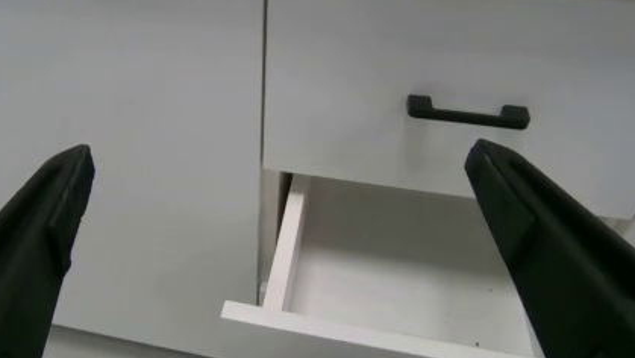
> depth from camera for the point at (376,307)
Close to 634 mm.
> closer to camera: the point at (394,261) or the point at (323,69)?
I'd say the point at (323,69).
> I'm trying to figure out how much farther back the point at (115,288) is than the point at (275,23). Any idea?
It's 274 mm deeper.
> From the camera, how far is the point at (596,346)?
Approximately 91 mm.
